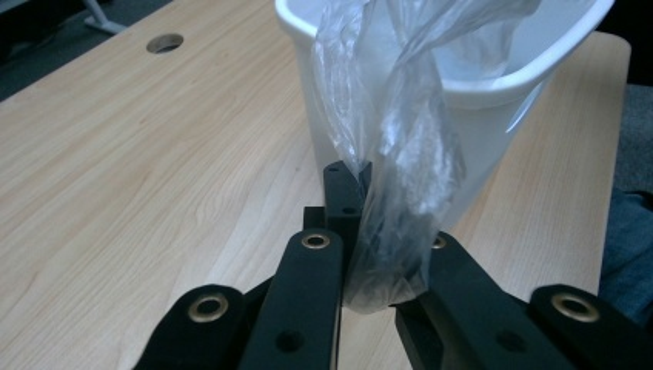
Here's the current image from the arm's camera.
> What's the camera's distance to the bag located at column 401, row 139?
Roughly 7.5 centimeters.
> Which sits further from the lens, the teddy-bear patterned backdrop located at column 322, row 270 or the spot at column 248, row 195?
I can't see the teddy-bear patterned backdrop here.
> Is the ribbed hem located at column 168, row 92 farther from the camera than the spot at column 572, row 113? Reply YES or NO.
The camera can't see the ribbed hem from here.
